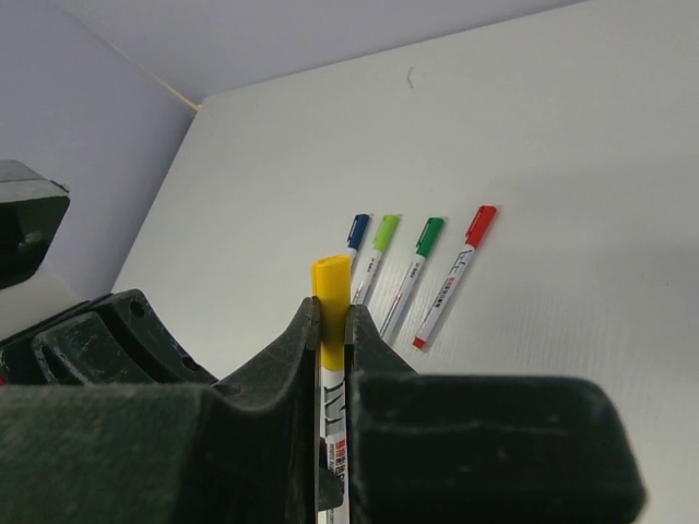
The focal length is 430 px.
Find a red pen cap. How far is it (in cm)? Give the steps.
Location: (486, 213)
Endpoints: (469, 243), (490, 205)
Size in the image = sqrt((490 - 469)**2 + (243 - 205)**2) = 43 px
Actual size ~ 4.0 cm
Depth = focal length * actual size / size in the image = 430 * 4.0 / 43 = 40.0 cm
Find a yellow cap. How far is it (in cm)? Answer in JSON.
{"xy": [331, 272], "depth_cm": 13.7}
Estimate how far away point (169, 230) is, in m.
0.695
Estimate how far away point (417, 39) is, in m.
0.535
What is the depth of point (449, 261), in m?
0.393
